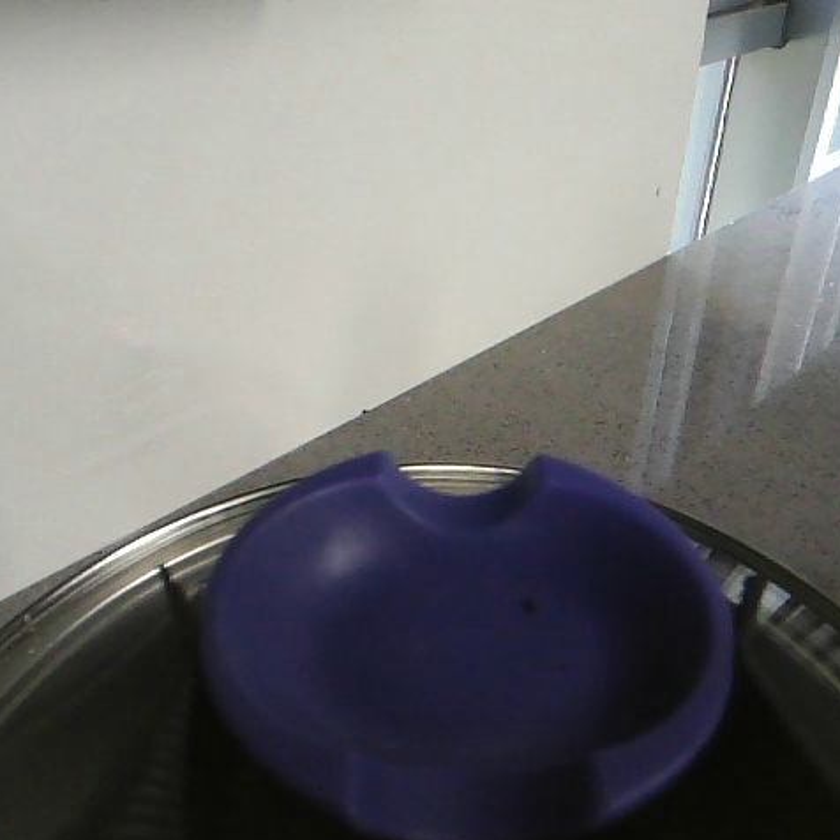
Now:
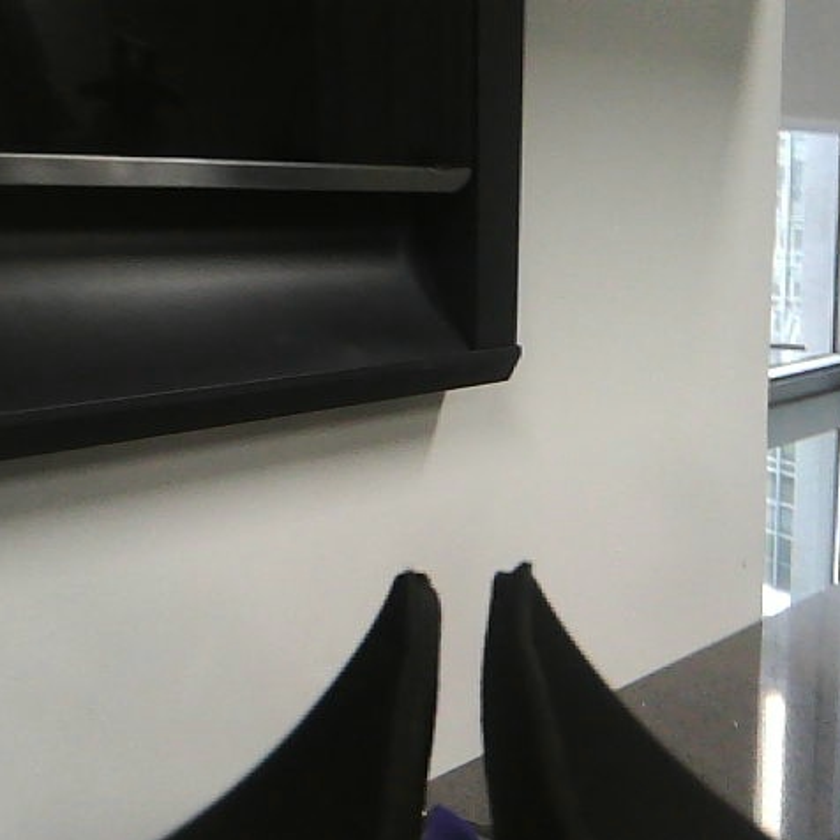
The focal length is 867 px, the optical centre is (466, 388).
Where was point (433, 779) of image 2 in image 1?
[293, 445]
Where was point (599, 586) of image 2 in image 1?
[497, 211]
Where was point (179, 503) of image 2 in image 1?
out of view
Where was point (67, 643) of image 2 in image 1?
out of view
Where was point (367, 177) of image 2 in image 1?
out of view
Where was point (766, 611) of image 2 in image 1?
[673, 246]
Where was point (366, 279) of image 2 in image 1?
out of view
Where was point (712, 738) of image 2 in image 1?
[622, 384]
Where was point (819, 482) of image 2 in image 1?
[699, 124]
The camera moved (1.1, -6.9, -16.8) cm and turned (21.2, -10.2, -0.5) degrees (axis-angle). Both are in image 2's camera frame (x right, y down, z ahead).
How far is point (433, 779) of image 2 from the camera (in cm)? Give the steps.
In image 1: (293, 445)
Lens distortion: small
Without the rotation = (293, 445) rotated by (-21.2, 10.2, 0.5) degrees = (440, 786)
Parallax in x = 440 - 433 = 7 px, too small to triangulate
Depth by eye: about 63.6 cm
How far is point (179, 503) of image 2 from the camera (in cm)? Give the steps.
In image 1: out of view, so can't triangulate
Depth by eye: about 49.0 cm
